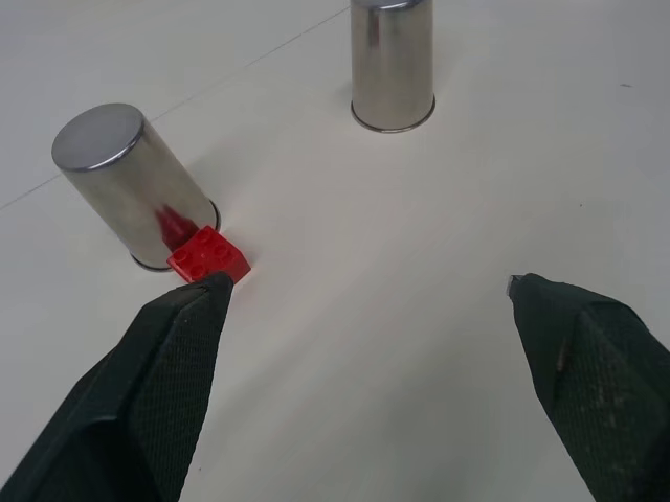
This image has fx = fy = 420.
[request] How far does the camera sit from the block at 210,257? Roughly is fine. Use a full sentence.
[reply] Looking through the camera, the block at 210,257 is about 22 centimeters away.
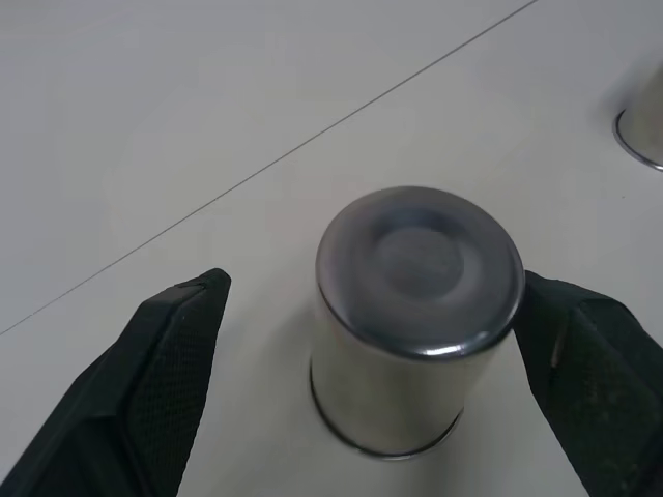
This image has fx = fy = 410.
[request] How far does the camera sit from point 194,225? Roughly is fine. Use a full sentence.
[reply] Looking through the camera, point 194,225 is about 19 centimeters away.
